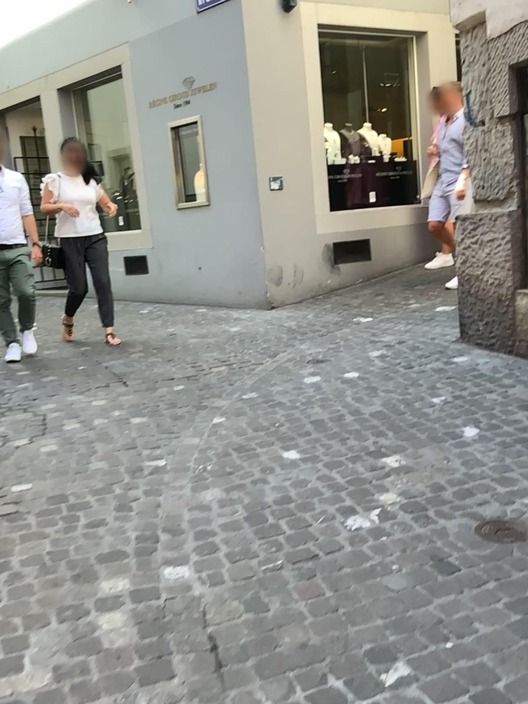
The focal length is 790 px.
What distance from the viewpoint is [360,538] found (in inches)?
109

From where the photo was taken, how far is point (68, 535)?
9.63 feet

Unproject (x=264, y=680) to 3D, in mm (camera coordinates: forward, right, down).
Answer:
(2044, 2, 853)

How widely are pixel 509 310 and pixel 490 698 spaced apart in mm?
3199

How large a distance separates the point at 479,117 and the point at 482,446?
220cm

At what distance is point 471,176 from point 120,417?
2536 millimetres

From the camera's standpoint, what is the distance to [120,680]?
6.84ft

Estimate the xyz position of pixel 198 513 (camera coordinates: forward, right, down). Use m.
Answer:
(3.08, -0.26, 0.63)

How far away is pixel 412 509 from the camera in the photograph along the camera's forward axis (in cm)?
295

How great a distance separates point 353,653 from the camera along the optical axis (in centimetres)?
212

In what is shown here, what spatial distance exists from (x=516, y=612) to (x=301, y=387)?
8.25ft

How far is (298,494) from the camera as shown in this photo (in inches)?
125

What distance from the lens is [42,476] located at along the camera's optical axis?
357 centimetres

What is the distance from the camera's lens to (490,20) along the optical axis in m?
4.48

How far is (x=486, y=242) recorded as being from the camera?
4778mm

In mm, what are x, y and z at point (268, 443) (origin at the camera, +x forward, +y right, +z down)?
(3796, 22, 438)
